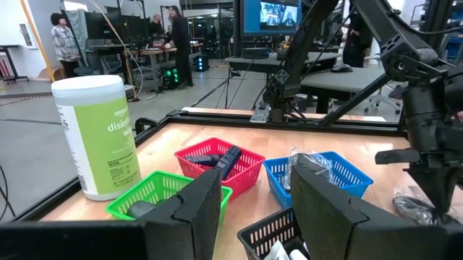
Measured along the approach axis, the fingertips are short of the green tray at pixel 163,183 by 0.276 metres.
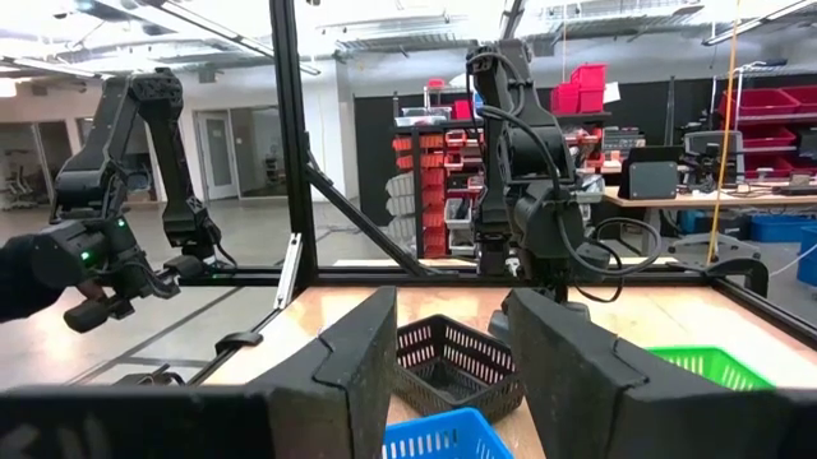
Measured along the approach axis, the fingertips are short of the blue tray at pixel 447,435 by 0.139 metres.
